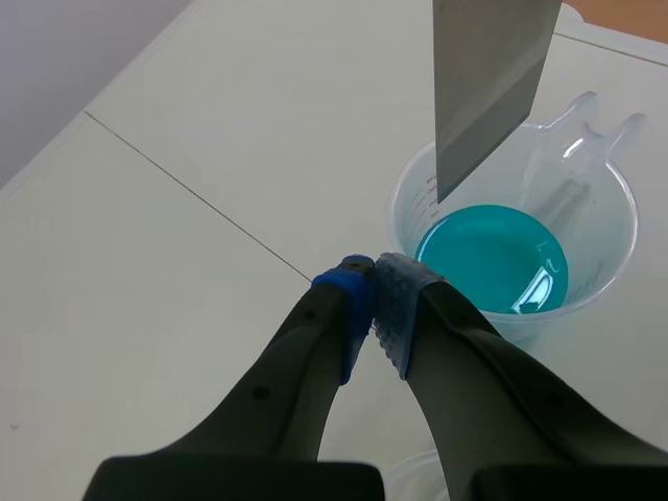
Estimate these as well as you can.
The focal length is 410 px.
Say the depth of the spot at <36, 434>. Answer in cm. Close to 27.3 cm.
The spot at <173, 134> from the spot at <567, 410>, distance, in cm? The distance is about 37.2 cm.
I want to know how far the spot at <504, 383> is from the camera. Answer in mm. I'd estimate 70 mm.
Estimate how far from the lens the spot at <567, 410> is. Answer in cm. 6.4 cm from the camera.
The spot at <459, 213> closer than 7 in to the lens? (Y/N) N
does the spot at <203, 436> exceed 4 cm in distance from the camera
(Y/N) Y
